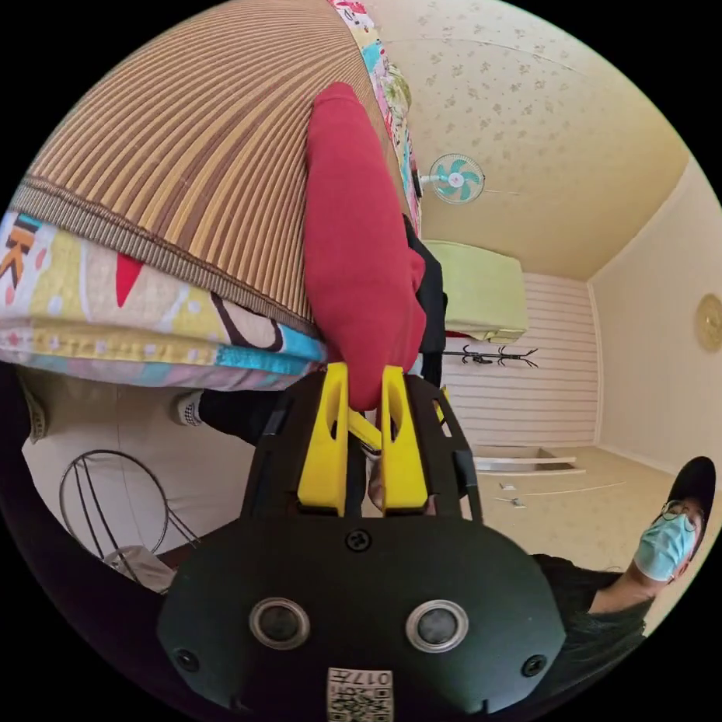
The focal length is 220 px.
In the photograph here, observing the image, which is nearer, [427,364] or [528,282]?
[427,364]

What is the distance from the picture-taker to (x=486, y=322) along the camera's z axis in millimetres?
2045

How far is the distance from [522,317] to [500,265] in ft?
2.107

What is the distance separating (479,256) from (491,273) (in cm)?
24.1

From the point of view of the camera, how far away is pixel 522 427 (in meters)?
2.155

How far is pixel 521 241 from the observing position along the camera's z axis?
5.872ft

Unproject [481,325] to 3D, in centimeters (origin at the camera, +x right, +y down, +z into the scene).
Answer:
(126.9, -38.7, 209.2)

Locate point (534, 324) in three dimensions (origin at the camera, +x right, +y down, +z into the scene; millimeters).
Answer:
(2168, -480, 2212)

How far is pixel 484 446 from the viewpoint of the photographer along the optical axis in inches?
89.68

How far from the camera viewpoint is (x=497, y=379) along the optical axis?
2.314 m

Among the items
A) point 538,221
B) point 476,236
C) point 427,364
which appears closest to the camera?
point 427,364

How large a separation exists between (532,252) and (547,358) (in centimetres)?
130.3

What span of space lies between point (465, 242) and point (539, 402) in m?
2.097

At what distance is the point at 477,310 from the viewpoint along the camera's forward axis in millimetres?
2055

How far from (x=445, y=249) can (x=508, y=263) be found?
79.2 centimetres

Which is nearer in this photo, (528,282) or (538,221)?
(538,221)

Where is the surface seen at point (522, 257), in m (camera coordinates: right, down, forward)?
(1.927, -1.265, 2.033)

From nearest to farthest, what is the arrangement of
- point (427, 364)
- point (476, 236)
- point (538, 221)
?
point (427, 364), point (538, 221), point (476, 236)

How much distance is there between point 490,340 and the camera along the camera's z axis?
2.324 meters

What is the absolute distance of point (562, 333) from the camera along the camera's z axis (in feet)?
6.796

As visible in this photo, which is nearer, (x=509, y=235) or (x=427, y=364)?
(x=427, y=364)

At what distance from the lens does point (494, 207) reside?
149.7cm

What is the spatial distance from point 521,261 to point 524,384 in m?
1.521
